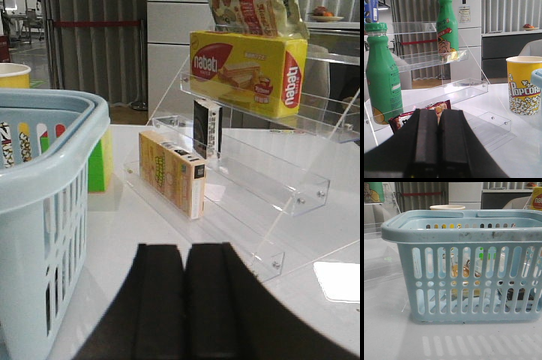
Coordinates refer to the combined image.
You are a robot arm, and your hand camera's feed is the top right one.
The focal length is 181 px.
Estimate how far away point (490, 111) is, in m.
0.65
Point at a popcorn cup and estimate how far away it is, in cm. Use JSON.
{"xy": [525, 83], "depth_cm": 55.6}
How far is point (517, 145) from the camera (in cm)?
44.6
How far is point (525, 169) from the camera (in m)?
0.37
